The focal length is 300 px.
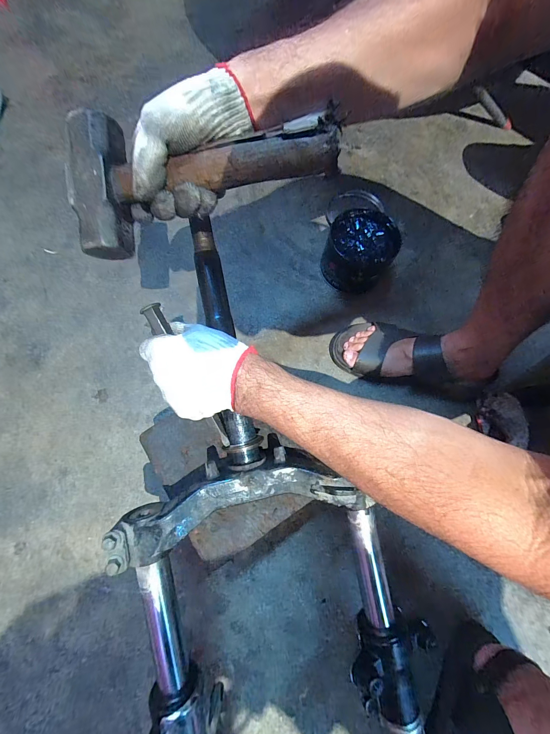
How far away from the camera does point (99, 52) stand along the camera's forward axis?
835 mm

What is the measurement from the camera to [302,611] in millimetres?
427

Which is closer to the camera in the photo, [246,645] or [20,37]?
[246,645]

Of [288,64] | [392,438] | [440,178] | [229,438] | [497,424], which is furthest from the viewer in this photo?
[440,178]

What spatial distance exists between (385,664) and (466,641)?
186 millimetres

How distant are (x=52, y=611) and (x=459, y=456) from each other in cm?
56.4

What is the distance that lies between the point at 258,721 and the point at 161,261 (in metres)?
0.73

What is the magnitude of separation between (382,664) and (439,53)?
59.1cm

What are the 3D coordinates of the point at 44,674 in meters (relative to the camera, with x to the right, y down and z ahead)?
(-0.307, 0.410, 0.395)

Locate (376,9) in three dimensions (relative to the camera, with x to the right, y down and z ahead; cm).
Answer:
(8.1, -28.4, 23.5)

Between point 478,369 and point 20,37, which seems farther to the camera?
point 20,37

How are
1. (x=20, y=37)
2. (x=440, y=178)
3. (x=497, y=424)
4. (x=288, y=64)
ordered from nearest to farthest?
(x=288, y=64)
(x=497, y=424)
(x=440, y=178)
(x=20, y=37)

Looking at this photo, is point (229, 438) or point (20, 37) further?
point (20, 37)

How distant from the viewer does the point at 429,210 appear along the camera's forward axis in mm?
679

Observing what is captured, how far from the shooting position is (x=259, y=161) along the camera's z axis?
243 mm

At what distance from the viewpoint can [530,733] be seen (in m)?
0.30

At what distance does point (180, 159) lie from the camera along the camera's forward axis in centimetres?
25.5

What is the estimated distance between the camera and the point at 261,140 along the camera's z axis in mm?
239

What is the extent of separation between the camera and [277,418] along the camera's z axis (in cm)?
25.6

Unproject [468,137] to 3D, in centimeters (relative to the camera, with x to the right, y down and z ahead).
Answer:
(49.9, -59.2, 76.4)

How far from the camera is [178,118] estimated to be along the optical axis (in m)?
0.23

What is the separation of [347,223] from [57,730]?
0.86m

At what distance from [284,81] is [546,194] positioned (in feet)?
0.75
